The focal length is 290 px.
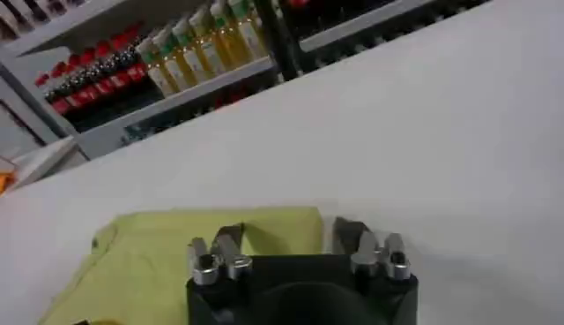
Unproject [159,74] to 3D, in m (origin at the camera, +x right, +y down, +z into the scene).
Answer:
(-0.444, -0.329, 1.024)

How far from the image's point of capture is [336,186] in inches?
10.64

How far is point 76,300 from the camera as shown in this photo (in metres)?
0.273

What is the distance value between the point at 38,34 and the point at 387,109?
120.7 cm

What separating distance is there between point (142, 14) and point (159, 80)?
379 mm

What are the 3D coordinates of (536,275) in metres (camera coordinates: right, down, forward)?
(0.136, 0.058, 0.157)

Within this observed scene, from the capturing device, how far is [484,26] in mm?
402

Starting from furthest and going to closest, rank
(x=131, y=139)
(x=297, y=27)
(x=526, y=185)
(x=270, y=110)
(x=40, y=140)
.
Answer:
(x=131, y=139), (x=40, y=140), (x=297, y=27), (x=270, y=110), (x=526, y=185)

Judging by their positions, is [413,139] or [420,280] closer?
[420,280]

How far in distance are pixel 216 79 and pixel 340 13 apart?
1.506 ft

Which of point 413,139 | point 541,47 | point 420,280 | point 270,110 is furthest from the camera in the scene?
point 270,110

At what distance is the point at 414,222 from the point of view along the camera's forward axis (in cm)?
21.0

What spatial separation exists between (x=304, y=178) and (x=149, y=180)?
25.6 cm

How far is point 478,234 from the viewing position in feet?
0.609

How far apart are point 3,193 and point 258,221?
2.465 ft

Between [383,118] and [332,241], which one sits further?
[383,118]

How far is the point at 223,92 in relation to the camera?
3.938 feet

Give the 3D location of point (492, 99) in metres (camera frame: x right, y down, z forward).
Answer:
(0.201, -0.067, 0.281)

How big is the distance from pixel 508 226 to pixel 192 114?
1259mm

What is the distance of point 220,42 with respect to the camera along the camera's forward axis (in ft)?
3.206

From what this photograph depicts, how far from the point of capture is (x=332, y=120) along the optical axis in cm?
36.3

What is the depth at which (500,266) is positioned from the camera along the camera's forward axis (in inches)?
6.55
